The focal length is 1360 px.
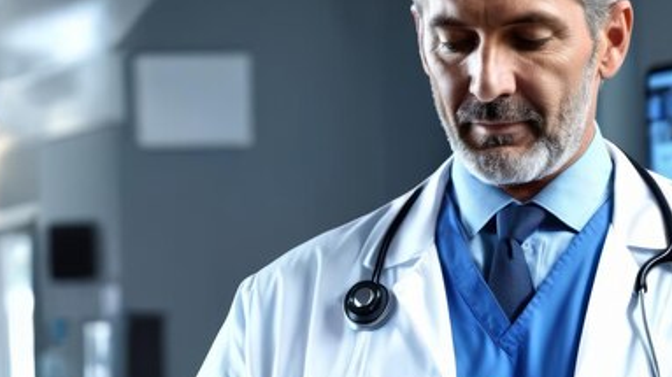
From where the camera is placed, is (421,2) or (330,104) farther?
(330,104)

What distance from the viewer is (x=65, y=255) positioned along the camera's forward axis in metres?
3.74

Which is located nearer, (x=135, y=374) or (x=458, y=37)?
(x=458, y=37)

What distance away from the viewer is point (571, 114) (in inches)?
50.6

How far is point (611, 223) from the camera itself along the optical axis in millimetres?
1337

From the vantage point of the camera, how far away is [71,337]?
146 inches

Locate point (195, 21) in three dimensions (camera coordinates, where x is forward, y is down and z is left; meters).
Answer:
(3.71, -0.45, 0.38)

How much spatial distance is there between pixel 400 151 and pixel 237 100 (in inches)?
18.3

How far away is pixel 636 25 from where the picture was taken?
126 inches

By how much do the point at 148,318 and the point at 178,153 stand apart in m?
0.45

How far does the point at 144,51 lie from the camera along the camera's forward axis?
3.71m

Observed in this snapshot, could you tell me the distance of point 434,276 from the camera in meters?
1.34

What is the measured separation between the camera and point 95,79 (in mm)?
3744

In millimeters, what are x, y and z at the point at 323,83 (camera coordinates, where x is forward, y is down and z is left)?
(3727, -286, 33)

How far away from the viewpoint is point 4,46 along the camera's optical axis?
3845 mm

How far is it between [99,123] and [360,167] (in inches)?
28.2

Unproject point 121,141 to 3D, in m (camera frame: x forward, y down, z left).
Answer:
(3.73, -0.13, 0.58)

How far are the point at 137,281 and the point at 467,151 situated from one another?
98.8 inches

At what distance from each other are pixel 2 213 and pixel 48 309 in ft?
1.05

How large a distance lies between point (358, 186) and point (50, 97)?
34.4 inches
